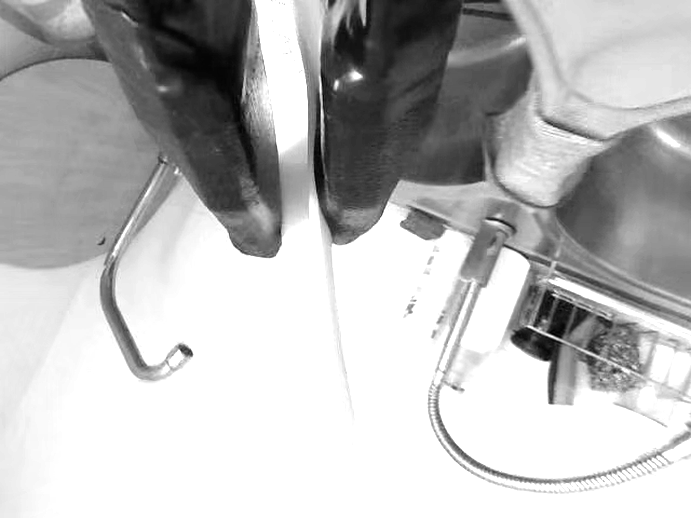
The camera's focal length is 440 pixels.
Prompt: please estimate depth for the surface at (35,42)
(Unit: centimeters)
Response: 45.1 centimeters

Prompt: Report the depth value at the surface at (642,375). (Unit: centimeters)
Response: 48.1 centimeters

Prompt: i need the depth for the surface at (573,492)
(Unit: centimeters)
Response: 35.6 centimeters

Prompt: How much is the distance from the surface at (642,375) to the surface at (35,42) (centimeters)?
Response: 73.7 centimeters

